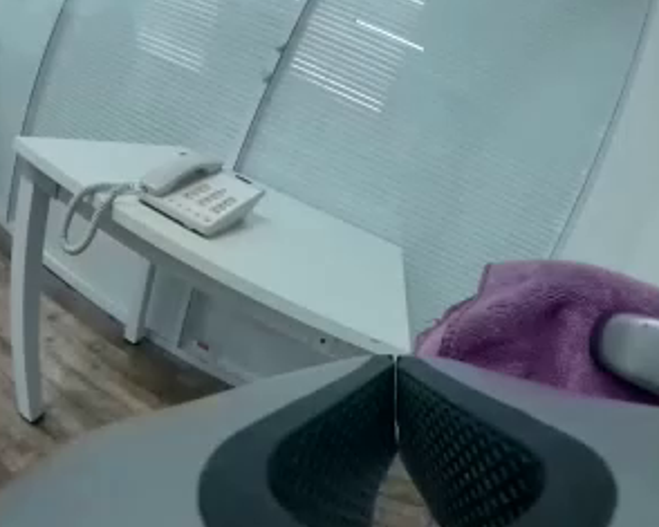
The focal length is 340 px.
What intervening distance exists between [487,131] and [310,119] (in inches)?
22.01

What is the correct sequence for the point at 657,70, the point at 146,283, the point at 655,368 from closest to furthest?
the point at 655,368
the point at 657,70
the point at 146,283

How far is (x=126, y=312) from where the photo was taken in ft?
4.502

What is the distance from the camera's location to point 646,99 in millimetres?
704

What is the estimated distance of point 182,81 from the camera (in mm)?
1046

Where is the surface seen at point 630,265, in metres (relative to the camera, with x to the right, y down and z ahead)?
(0.974, 0.055, 0.856)

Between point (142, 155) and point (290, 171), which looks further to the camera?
point (290, 171)

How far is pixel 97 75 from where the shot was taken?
1114 mm

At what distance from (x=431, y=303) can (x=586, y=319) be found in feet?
3.337

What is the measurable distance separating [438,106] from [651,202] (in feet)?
2.595

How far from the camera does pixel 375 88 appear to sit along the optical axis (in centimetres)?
93.1

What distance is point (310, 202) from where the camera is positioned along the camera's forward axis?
109.2cm

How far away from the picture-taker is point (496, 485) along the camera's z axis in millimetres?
68

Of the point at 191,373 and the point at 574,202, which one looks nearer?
the point at 574,202

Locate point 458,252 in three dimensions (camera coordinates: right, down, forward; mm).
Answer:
(405, -27, 1026)

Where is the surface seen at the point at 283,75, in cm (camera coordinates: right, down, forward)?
(-16.6, -58.8, 98.0)

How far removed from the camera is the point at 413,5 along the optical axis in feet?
2.698

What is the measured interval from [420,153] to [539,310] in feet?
3.045

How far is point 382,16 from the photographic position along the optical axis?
85.6 centimetres

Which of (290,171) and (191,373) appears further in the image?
(191,373)

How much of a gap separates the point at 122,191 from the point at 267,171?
59.3cm

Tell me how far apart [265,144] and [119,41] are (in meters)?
0.746

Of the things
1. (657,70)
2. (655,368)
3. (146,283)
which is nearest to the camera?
(655,368)
